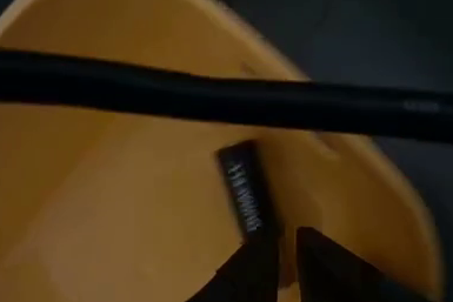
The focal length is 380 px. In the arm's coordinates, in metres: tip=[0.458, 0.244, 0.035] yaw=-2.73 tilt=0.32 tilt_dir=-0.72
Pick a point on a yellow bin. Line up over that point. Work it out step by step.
Yellow bin: at (47, 198)
Where the gripper would land: (288, 227)
Offset right in the picture ~ -0.079 m
Offset up in the picture ~ 0.012 m
Picture right, in the arm's axes = (cos(yaw), sin(yaw)) = (cos(-2.73), sin(-2.73)) = (-0.916, -0.400)
Picture up, in the arm's axes = (-sin(yaw), cos(yaw)) = (0.400, -0.916)
Move = offset right * picture right + offset up * picture up = -0.079 * (-0.916, -0.400) + 0.012 * (0.400, -0.916) = (0.077, 0.021) m
Target = tip + move = (0.458, 0.244) + (0.077, 0.021) = (0.535, 0.265) m
Distance to move = sqrt(0.077**2 + 0.021**2) = 0.080 m
Lined up before the move (within 0.02 m)? 0.080 >= 0.02, so no
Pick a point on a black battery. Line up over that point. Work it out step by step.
Black battery: at (247, 192)
Where the gripper would land: (288, 227)
Offset right in the picture ~ -0.012 m
Offset up in the picture ~ 0.015 m
Picture right, in the arm's axes = (cos(yaw), sin(yaw)) = (cos(-2.73), sin(-2.73)) = (-0.916, -0.400)
Picture up, in the arm's axes = (-sin(yaw), cos(yaw)) = (0.400, -0.916)
Move = offset right * picture right + offset up * picture up = -0.012 * (-0.916, -0.400) + 0.015 * (0.400, -0.916) = (0.017, -0.009) m
Target = tip + move = (0.458, 0.244) + (0.017, -0.009) = (0.475, 0.235) m
Distance to move = sqrt(0.017**2 + (-0.009)**2) = 0.019 m
Lined up before the move (within 0.02 m)? 0.019 < 0.02, so yes
